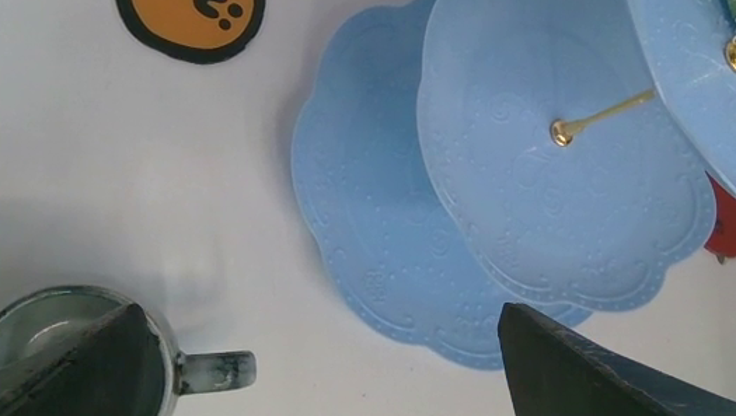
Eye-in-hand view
Need depth of pixel 274,353 from the camera. (in meters) Digits only.
=> 0.353
What's the camera depth reading for pixel 103,177? (in meters) Digits only.
=> 0.330
What's the depth to pixel 506,129? (in meters) Digits only.
=> 0.327
distance camera pixel 704,405
(in meters) Digits only.
=> 0.085
Identify the one closer to the camera: pixel 656,341 or pixel 24,171.
=> pixel 24,171
So how far away from us is pixel 567,224 in this picture? (in meters) Digits only.
=> 0.330
